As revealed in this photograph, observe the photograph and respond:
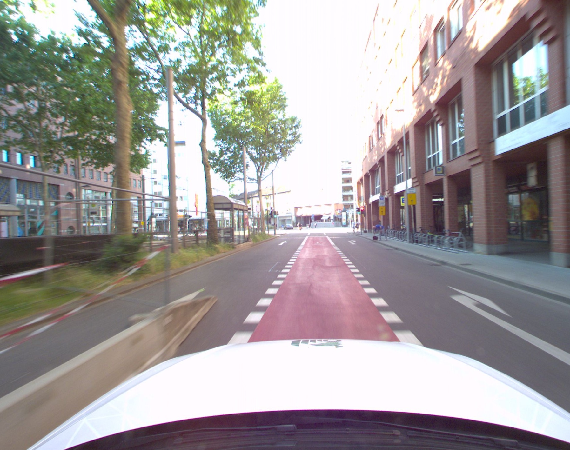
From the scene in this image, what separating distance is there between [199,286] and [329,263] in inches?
213

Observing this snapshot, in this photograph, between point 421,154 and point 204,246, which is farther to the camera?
point 421,154

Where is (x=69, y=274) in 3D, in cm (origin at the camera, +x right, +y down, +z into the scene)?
(-441, 102, 684)

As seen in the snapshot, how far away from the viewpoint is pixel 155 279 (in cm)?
858

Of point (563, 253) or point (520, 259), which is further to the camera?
point (520, 259)

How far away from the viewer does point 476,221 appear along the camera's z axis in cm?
1207

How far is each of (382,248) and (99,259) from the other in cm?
1415

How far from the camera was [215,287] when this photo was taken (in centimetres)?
747

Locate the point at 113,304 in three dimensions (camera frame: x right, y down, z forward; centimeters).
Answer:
(-324, 150, 625)

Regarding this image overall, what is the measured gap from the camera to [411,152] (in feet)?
63.9

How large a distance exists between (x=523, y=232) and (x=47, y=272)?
23565 millimetres

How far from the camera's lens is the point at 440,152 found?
54.8ft

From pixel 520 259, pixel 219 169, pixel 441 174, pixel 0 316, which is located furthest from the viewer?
pixel 219 169

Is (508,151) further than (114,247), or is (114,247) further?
(508,151)

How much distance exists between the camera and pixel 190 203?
269ft

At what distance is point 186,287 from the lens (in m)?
7.62

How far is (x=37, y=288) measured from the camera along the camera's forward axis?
22.0 ft

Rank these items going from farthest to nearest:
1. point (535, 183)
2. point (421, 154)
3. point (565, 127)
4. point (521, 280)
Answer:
point (421, 154), point (535, 183), point (565, 127), point (521, 280)

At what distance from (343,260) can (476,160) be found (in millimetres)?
6742

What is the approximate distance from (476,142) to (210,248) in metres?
12.4

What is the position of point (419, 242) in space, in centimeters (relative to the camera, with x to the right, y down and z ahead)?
(802, 105, 1755)

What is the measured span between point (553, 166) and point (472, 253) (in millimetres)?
4722

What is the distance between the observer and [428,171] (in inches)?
706
